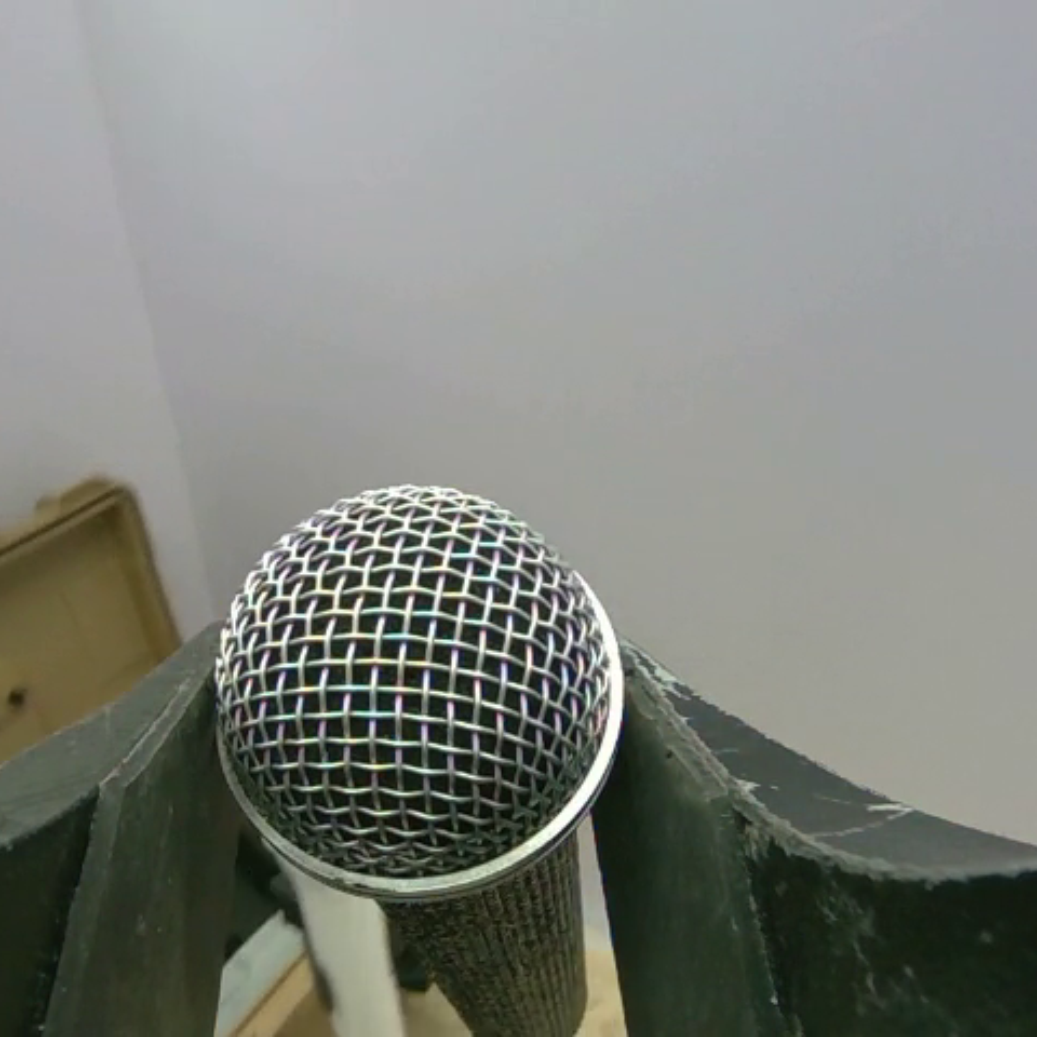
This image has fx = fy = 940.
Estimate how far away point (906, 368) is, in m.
0.489
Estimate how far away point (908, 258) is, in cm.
46.7
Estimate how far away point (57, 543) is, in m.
0.711
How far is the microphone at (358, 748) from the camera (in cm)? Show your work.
Physical size ≈ 4.6 cm
Opposite edges: (218, 730), (604, 780)
Size in pixels = √((604 − 218)² + (780 − 730)²) = 389 px
Depth = focal length × physical size / size in pixels = 940 × 4.6 / 389 = 11.1 cm
